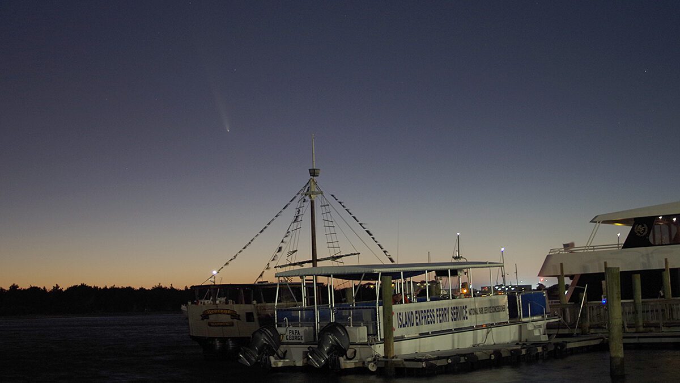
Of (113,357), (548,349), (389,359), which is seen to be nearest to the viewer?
(389,359)

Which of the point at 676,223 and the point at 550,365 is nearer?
the point at 550,365

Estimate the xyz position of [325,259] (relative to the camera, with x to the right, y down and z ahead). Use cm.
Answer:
(-69, 323, 3675)

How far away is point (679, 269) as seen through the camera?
3045 centimetres

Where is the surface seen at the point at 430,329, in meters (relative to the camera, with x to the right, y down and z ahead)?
(2.77, 4.24, 23.73)

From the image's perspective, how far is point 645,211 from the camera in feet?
105

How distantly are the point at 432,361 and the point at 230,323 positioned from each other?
14.5 m

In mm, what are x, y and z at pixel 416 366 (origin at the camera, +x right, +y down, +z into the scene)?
(2052, 4680, 20688)

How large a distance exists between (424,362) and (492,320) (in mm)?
6274

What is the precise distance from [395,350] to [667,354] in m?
9.45

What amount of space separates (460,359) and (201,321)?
1579 centimetres

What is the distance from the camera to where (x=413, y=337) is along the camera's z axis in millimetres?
22703

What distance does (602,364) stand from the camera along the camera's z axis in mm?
23641

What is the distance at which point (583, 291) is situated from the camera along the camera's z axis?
3209cm

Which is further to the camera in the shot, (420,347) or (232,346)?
(232,346)

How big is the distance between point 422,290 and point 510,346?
19.4ft

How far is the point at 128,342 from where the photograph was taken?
56000 millimetres

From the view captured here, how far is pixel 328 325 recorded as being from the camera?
2186cm

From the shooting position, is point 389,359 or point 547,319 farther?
point 547,319

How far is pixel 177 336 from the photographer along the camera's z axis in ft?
218

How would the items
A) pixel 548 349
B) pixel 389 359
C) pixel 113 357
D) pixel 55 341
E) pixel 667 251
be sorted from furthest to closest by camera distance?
pixel 55 341 → pixel 113 357 → pixel 667 251 → pixel 548 349 → pixel 389 359

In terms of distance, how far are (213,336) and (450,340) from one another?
13.4m

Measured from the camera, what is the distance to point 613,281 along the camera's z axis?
66.6 feet
